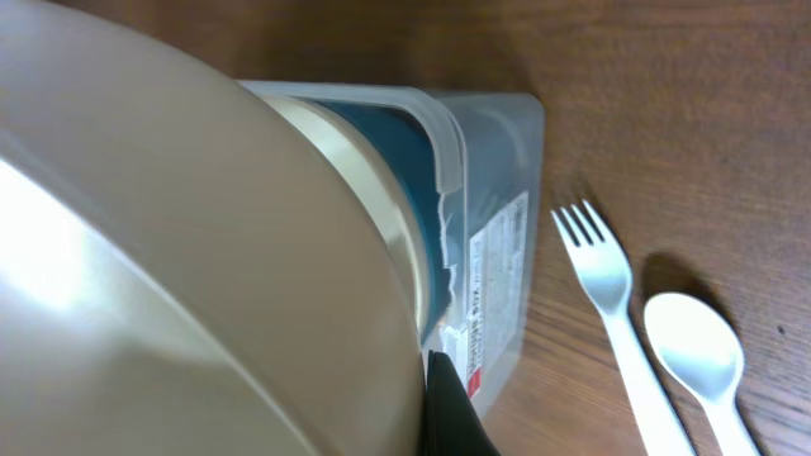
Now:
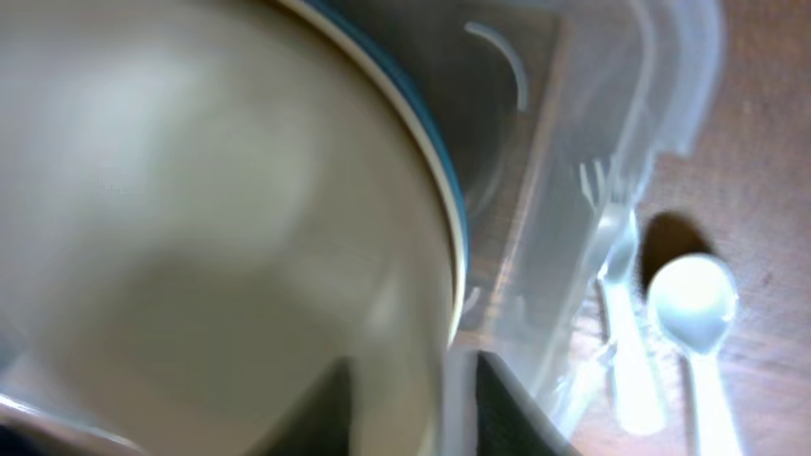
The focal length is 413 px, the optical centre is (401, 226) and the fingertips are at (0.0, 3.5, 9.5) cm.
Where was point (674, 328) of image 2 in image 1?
[684, 373]
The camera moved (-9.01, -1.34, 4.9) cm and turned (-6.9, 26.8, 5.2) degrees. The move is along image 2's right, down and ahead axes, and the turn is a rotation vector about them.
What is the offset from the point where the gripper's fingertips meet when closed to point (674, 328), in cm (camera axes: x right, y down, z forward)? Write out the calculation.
In image 1: (684, 373)
Lens distortion: small
Without the rotation = (684, 373) rotated by (6.9, -26.8, -5.2) degrees = (460, 286)
Shift in x = 460 - 674 = -214 px
Pixels from centre = 460 - 401 = 59 px
Depth = (focal length * move right - pixels from centre * move ahead) / shift = (413 * (-9.01) - 59 * 4.9) / (-214) = (-3721.13 - 289.1) / (-214) = -4010.23 / (-214) = 18.7 cm
Right of the camera ~ 12.5 cm
Down from the camera ~ 4.7 cm
From the fingertips = (right, down, depth) - fingertips = (12.5, 4.7, 18.7) - (0.0, 3.5, 9.5) = (12.5, 1.2, 9.2) cm
Between the fingers? no
